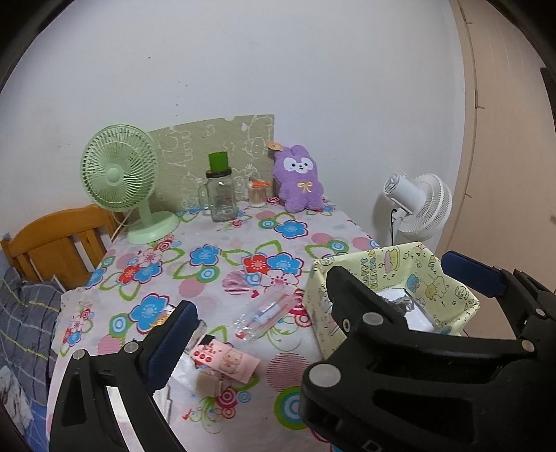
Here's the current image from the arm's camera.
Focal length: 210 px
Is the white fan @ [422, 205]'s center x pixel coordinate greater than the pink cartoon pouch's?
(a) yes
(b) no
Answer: (a)
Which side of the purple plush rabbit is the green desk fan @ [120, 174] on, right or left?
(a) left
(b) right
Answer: (a)
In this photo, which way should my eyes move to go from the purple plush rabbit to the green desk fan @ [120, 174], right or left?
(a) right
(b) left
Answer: (b)
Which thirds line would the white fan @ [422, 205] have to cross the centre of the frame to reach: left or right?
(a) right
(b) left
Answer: (b)
